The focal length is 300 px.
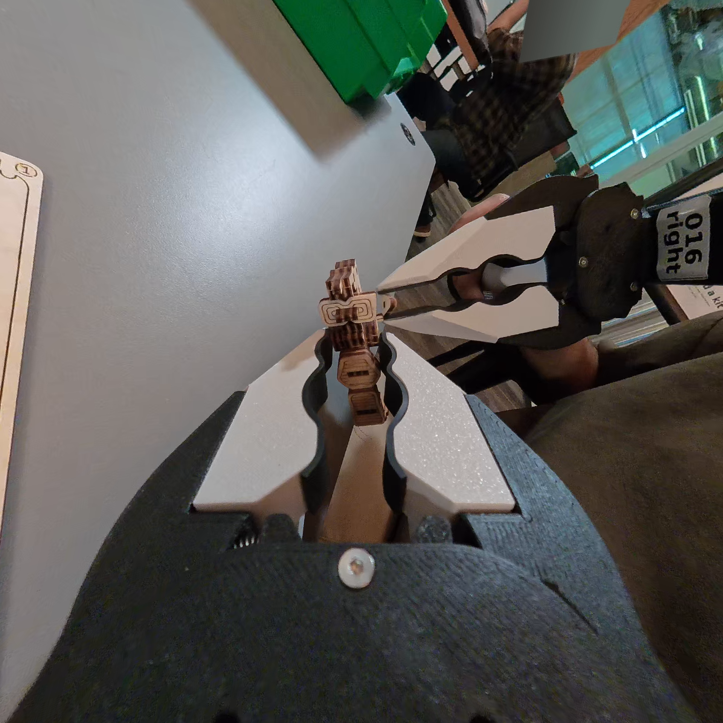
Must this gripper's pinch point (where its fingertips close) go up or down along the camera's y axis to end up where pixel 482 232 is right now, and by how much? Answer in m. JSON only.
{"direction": "up", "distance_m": 0.050}

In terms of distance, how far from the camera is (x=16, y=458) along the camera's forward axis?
0.079 meters

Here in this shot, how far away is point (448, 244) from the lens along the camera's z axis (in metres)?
0.152

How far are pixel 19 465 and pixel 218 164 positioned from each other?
6.25 inches

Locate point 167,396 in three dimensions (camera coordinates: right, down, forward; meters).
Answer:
(-0.070, 0.012, 0.109)

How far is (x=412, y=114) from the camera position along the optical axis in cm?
184.5

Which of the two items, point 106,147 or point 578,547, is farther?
point 106,147

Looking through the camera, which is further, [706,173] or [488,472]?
[706,173]

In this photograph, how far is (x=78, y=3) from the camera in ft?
0.448

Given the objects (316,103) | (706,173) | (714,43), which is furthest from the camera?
(714,43)

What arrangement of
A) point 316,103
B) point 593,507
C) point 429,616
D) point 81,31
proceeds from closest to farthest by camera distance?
point 429,616, point 81,31, point 593,507, point 316,103

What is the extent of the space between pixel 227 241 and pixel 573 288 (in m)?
0.188

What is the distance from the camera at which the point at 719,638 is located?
136 millimetres

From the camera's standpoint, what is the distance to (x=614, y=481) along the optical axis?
20.3 cm

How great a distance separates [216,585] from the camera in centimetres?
4.8

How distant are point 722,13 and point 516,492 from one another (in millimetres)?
5890

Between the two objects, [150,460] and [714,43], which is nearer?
[150,460]

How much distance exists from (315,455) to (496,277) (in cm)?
18.9

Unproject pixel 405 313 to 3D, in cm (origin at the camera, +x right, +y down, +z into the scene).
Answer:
(2.2, -2.4, 15.4)

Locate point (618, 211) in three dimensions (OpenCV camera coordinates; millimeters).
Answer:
(141, -82, 166)

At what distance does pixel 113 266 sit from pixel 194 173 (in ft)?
0.235

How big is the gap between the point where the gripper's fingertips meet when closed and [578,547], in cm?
11.5

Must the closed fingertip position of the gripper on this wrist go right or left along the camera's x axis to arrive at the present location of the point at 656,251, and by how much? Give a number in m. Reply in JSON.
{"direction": "right", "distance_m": 0.170}

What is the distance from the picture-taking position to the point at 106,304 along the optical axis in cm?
10.5

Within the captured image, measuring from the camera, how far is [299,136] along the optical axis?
0.762ft

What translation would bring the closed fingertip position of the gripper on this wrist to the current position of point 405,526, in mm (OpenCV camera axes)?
(32, 135, 68)

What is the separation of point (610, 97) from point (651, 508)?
6172 mm
